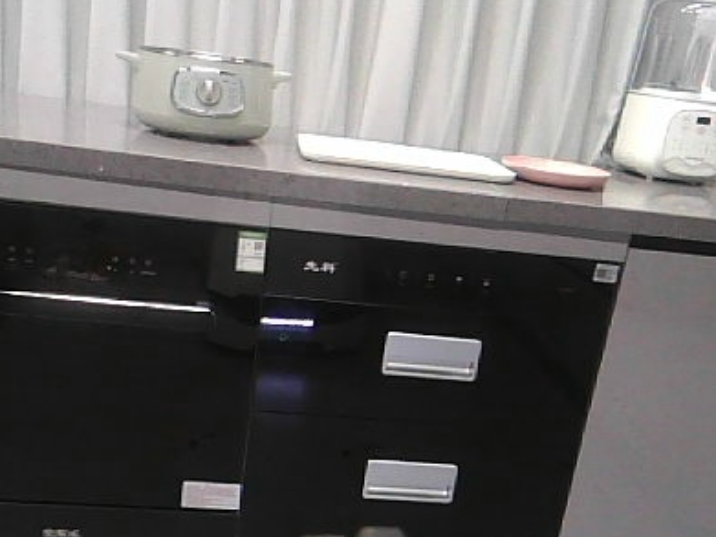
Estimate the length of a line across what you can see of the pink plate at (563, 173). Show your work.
True size ≈ 17.3 cm
Opposite edges: (507, 165), (606, 180)
Size in the image = √((606 − 507)² + (180 − 165)²) = 100 px
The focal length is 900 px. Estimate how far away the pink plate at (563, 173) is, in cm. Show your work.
Depth = focal length × true size / size in the image = 900 × 17.3 / 100 = 155.7 cm
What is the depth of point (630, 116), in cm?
192.0
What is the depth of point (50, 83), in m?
1.88
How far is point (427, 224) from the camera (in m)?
1.42
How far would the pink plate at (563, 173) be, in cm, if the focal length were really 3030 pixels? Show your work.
Depth = focal length × true size / size in the image = 3030 × 17.3 / 100 = 524.2 cm
